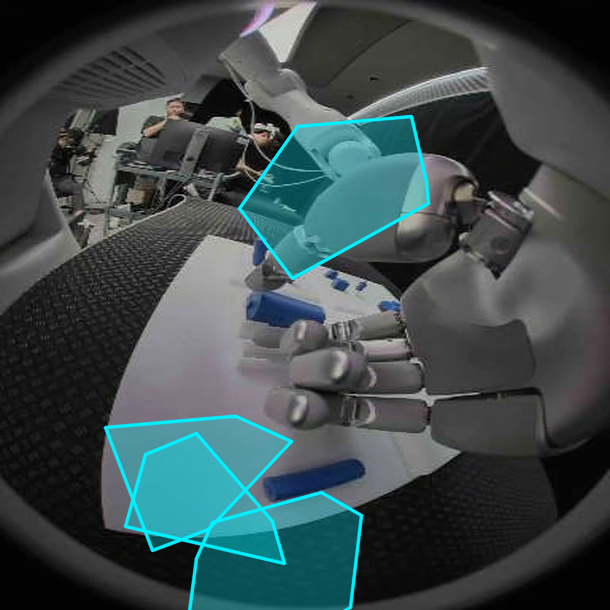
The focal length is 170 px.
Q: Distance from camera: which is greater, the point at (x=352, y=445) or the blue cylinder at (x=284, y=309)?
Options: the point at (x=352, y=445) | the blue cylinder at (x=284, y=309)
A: the blue cylinder at (x=284, y=309)
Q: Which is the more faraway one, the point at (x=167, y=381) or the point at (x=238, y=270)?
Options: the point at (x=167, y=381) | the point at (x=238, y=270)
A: the point at (x=238, y=270)
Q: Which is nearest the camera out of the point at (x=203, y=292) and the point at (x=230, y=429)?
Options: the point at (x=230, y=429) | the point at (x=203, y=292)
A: the point at (x=230, y=429)
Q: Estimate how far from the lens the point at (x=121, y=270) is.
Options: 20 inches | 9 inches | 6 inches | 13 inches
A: 6 inches
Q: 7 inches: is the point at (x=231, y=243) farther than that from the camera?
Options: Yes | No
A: Yes
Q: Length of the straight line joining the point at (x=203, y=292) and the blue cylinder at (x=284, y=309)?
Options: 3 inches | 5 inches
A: 3 inches
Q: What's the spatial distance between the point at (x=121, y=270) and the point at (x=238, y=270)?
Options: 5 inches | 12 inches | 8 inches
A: 5 inches
